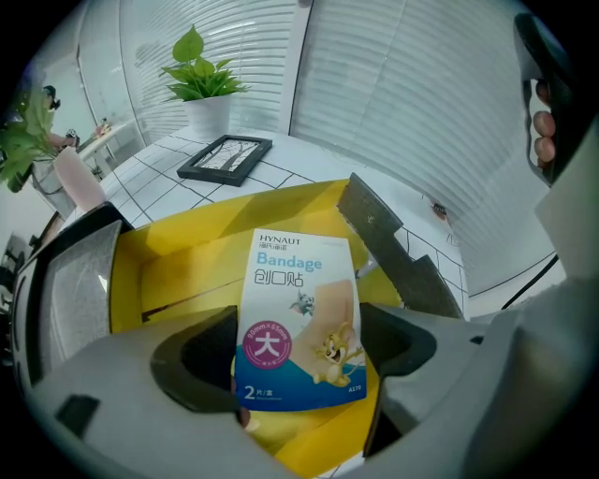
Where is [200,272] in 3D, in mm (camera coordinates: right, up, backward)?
(-89, -30, -109)

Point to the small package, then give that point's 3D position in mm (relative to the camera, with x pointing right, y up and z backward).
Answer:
(299, 310), at (0, -55, -101)

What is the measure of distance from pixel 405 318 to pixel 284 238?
102 millimetres

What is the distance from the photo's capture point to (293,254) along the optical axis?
0.376 ft

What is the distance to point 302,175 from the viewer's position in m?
0.220

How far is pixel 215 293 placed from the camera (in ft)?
0.339

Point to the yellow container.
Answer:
(179, 254)

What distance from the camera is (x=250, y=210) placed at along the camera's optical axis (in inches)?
4.87

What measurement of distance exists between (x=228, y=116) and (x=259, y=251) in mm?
345

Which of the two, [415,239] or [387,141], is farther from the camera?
[387,141]

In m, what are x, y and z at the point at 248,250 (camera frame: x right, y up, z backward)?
(-0.050, -0.011, -0.130)

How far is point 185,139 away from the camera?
253 mm

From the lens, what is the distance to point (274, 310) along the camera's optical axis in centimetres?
8.9

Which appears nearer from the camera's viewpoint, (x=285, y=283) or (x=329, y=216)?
(x=285, y=283)

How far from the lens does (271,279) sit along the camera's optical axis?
101mm

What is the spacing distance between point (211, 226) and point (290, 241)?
73 millimetres

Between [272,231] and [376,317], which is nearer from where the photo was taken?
[376,317]

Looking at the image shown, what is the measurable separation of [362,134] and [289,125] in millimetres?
176

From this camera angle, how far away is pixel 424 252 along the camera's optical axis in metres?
0.177
